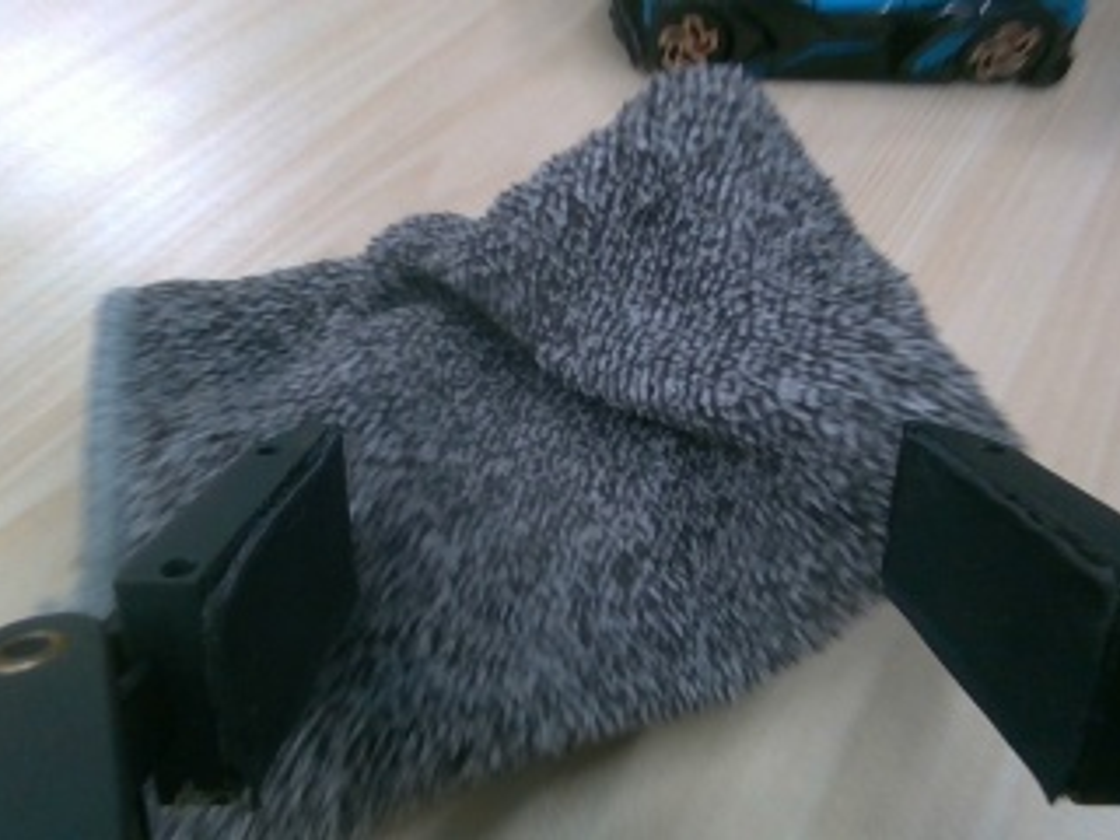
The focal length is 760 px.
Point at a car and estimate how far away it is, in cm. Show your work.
Position in the image: (796, 40)
Opposite edges: (624, 42), (1072, 42)
Span in pixels = 1072 - 624 = 448 px
Physical span ~ 12.7 cm
Depth = focal length * physical span / span in pixels = 760 * 12.7 / 448 = 21.5 cm
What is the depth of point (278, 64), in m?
0.227
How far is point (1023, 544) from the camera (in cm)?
7.0
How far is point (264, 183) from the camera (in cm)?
20.1
